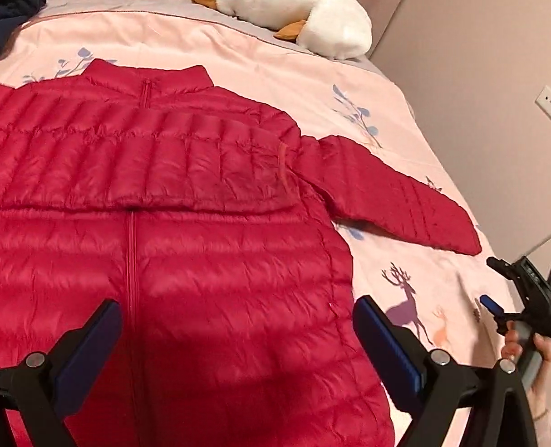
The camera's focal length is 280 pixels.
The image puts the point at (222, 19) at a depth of fifty-two centimetres.
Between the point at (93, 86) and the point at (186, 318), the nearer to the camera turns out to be the point at (186, 318).
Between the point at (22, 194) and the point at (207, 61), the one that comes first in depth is the point at (22, 194).
